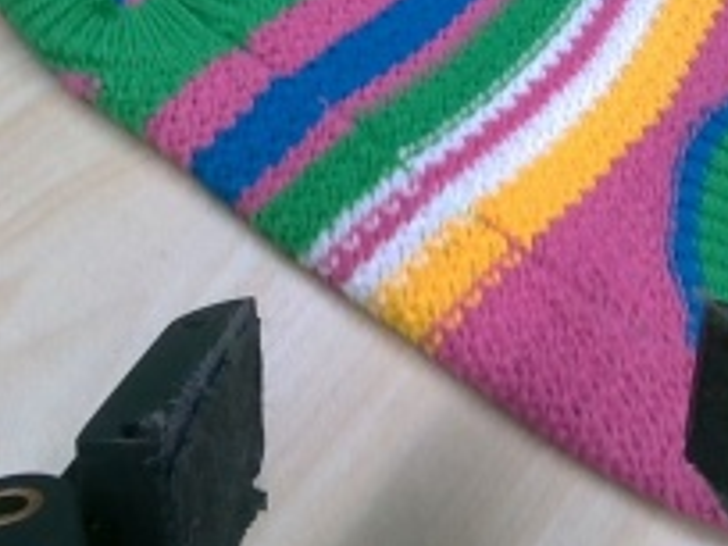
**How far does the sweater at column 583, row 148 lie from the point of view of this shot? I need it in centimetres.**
about 17.8 cm

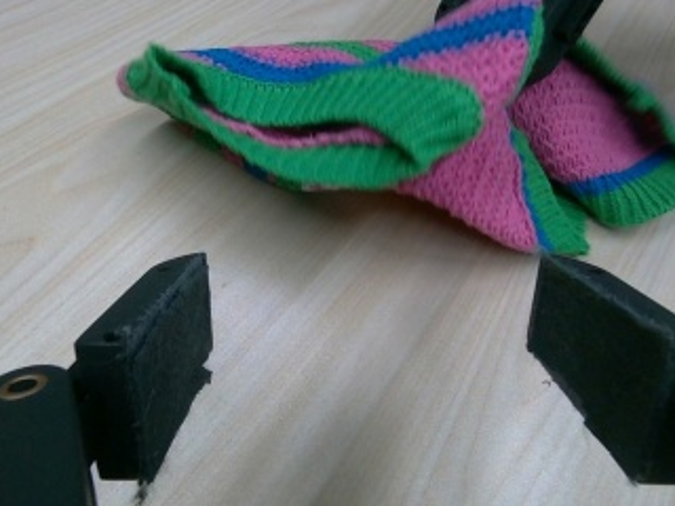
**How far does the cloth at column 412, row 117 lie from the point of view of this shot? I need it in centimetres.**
about 13.9 cm

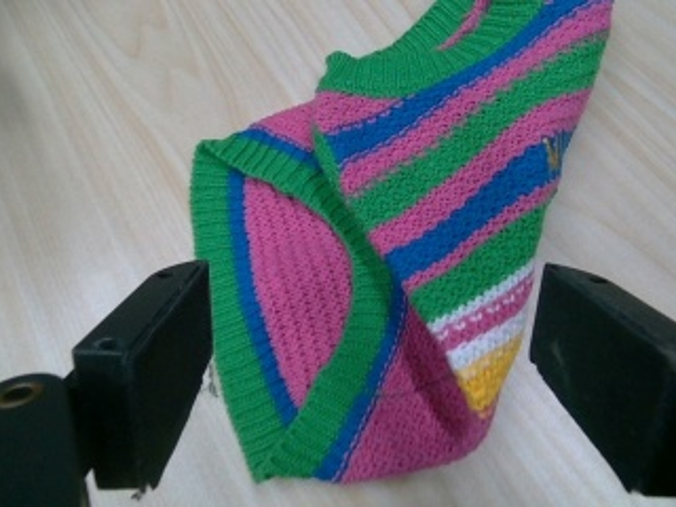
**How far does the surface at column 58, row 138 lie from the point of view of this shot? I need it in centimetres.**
about 22.7 cm

